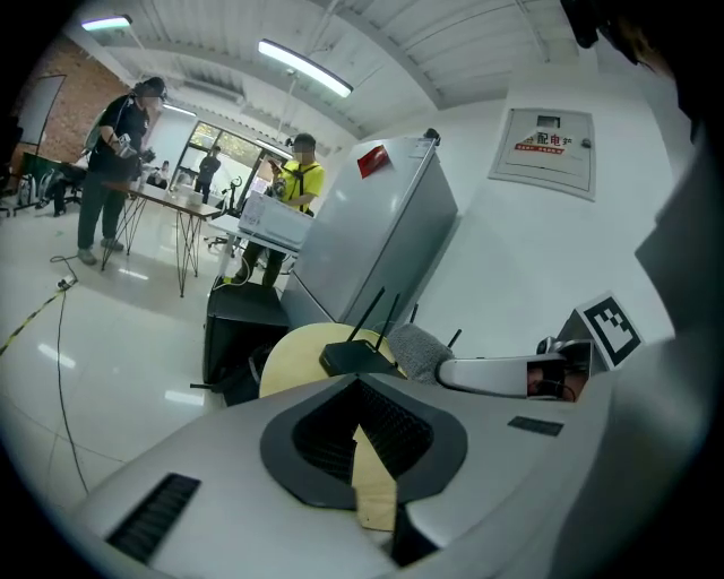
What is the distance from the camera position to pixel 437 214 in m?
0.804

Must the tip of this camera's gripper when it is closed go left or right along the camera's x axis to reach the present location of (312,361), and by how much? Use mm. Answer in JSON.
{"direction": "left", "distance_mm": 121}

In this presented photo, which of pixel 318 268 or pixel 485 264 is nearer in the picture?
pixel 485 264

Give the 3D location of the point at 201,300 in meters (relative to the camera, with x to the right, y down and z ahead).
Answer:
(-1.582, 0.152, 1.353)

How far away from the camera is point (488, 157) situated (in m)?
0.866

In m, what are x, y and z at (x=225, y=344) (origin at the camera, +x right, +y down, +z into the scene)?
(-0.626, 0.278, 0.657)

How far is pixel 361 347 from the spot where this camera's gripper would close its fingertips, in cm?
37.2

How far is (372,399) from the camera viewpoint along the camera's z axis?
0.275ft

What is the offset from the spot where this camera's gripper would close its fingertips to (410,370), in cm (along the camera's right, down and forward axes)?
(4.2, 3.0, 4.3)

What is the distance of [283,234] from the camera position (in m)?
0.991

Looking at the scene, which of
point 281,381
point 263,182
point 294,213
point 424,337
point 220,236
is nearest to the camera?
point 424,337

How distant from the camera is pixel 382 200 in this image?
64.0cm

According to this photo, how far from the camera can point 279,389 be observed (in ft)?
0.886

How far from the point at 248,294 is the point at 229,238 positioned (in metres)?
0.497

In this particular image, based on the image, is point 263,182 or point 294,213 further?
point 263,182

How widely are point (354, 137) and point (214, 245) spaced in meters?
3.257

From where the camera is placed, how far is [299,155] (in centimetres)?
134.5

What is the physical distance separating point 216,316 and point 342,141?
3912 mm

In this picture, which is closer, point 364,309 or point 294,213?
point 364,309

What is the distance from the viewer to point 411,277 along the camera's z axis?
0.944m

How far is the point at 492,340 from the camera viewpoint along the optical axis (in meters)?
0.505

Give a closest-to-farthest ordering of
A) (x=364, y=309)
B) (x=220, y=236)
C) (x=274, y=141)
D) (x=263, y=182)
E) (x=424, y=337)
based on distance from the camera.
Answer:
(x=424, y=337) < (x=364, y=309) < (x=220, y=236) < (x=274, y=141) < (x=263, y=182)

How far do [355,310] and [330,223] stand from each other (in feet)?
1.497

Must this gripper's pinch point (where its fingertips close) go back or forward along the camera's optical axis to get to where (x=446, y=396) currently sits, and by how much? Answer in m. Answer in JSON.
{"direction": "back", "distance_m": 0.042}

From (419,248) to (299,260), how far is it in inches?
26.66

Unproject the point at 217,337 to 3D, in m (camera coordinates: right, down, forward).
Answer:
(-0.638, 0.237, 0.622)

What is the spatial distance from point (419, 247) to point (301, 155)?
56.61 inches
